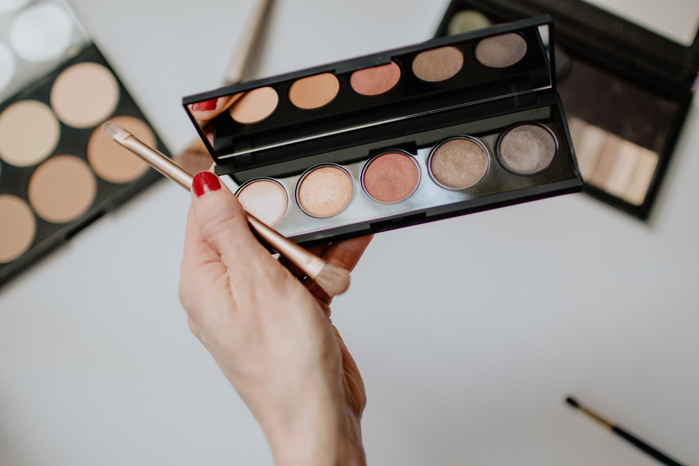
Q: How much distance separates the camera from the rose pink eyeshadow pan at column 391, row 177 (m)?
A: 0.251
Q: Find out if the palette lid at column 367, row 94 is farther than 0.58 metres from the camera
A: Nope.
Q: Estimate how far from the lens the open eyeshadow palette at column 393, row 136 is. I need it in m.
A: 0.252
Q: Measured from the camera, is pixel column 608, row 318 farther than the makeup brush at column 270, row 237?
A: Yep.
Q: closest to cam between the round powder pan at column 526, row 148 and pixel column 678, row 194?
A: round powder pan at column 526, row 148
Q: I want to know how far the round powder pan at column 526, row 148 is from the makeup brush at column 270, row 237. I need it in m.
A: 0.121
